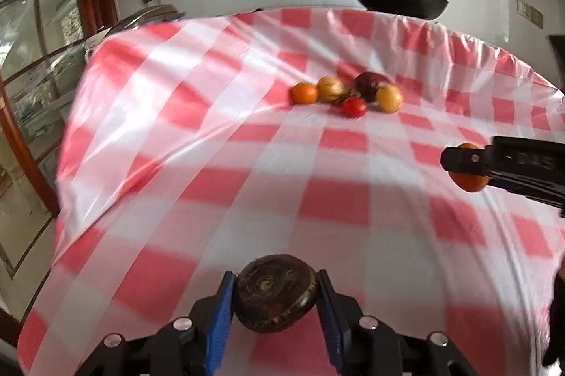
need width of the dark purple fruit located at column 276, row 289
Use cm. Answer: Approximately 3.6 centimeters.
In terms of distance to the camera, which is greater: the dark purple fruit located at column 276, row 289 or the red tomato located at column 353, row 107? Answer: The red tomato.
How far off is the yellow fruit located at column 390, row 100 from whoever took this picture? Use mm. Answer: Approximately 309 millimeters.
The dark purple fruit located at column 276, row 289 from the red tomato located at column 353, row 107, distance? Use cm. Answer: Approximately 29.3 centimeters.
